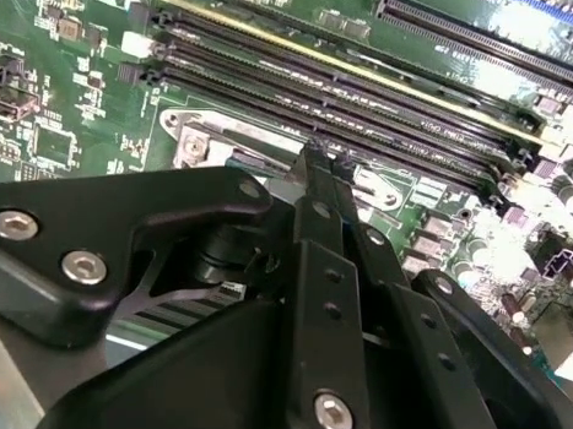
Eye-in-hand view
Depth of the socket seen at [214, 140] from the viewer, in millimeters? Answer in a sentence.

From the lens, the socket seen at [214, 140] is about 188 millimeters away.

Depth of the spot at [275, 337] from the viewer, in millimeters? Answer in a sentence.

From the lens, the spot at [275, 337] is about 80 millimeters away.

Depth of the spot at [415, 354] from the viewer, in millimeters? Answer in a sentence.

From the lens, the spot at [415, 354] is about 83 millimeters away.

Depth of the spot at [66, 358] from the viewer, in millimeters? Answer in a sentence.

From the lens, the spot at [66, 358] is about 69 millimeters away.

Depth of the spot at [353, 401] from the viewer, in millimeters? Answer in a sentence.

From the lens, the spot at [353, 401] is about 66 millimeters away.

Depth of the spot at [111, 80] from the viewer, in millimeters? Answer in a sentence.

From the lens, the spot at [111, 80] is about 186 millimeters away.

